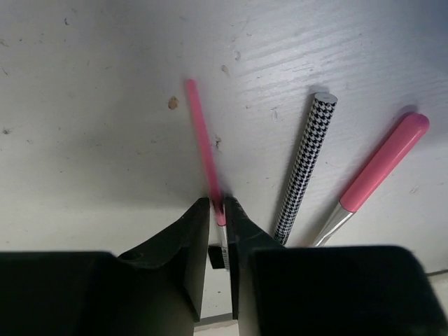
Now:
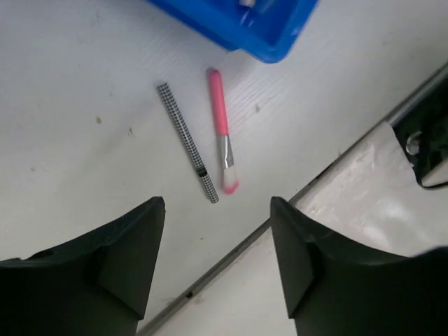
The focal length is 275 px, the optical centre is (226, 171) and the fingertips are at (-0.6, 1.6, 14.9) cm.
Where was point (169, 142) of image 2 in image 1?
[263, 186]
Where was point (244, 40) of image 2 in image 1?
out of view
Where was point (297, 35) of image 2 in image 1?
out of view
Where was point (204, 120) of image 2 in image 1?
[336, 174]
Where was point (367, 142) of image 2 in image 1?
out of view
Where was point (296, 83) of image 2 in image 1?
out of view
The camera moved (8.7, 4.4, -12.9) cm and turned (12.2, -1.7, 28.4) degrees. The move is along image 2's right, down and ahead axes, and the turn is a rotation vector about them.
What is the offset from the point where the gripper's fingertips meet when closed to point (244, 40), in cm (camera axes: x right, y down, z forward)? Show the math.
In image 1: out of view, so can't triangulate
Depth ~ 15.5 cm
Right of the camera = (x - centre x) * depth / focal length = (244 - 226) * 15.5 / 275 = 1.0 cm
Down from the camera = (y - centre y) * depth / focal length = (40 - 171) * 15.5 / 275 = -7.4 cm
From the fingertips = (right, down, depth) - fingertips = (1.0, -7.4, 15.5) - (-0.6, 1.6, 14.9) = (1.6, -9.0, 0.6) cm
If I closed now, would that point be between the fingertips? no
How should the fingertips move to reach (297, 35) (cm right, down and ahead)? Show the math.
In image 1: out of view, so can't triangulate
Depth ~ 16.3 cm
Right of the camera ~ 4.3 cm
Down from the camera ~ -8.2 cm
From the fingertips = (right, down, depth) - fingertips = (4.3, -8.2, 16.3) - (-0.6, 1.6, 14.9) = (4.9, -9.8, 1.4) cm
If I closed now, would that point be between the fingertips? no
